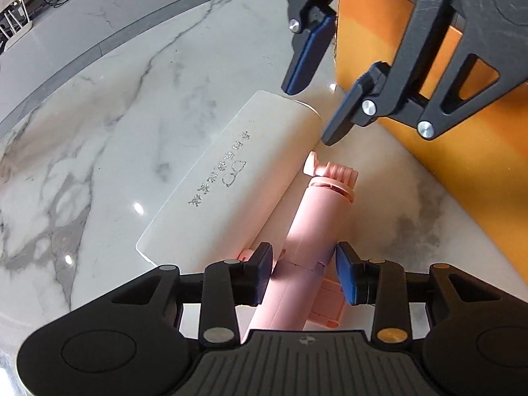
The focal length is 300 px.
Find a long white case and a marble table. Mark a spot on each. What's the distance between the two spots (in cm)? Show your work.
Long white case: at (234, 184), depth ≈ 18.5 cm
Marble table: at (107, 112), depth ≈ 27.1 cm
Difference in the image plane ≈ 19.4 cm
Depth difference = 27.1 - 18.5 = 8.6 cm
Total distance = √(difference in the image plane² + depth difference²) = √(19.4² + 8.6²) = 21.2 cm
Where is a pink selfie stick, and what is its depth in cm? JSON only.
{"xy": [325, 199], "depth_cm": 16.1}
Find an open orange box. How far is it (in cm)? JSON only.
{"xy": [503, 167], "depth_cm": 15.4}
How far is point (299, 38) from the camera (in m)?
0.14
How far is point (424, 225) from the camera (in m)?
0.20
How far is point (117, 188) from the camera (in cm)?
22.1
